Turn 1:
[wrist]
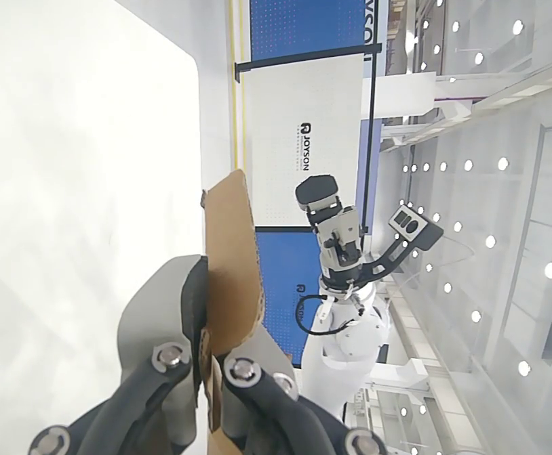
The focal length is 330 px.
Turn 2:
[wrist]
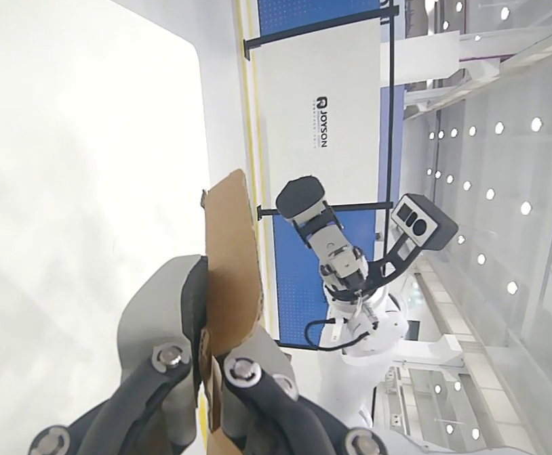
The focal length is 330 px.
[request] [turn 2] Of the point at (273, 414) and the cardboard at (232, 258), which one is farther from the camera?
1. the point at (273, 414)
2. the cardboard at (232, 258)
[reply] 2. the cardboard at (232, 258)
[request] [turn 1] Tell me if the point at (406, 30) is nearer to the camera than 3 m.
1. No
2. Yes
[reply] 1. No
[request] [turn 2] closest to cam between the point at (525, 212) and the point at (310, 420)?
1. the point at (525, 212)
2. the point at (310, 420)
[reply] 2. the point at (310, 420)
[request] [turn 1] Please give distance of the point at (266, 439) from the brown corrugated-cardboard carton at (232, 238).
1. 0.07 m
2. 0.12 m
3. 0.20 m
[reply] 1. 0.07 m
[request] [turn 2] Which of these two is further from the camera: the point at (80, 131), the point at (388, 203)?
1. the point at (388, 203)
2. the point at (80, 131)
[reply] 1. the point at (388, 203)
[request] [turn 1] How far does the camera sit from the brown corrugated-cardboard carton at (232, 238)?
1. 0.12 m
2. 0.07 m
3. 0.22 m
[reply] 1. 0.12 m
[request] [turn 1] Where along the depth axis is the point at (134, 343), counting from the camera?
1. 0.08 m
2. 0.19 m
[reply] 1. 0.08 m
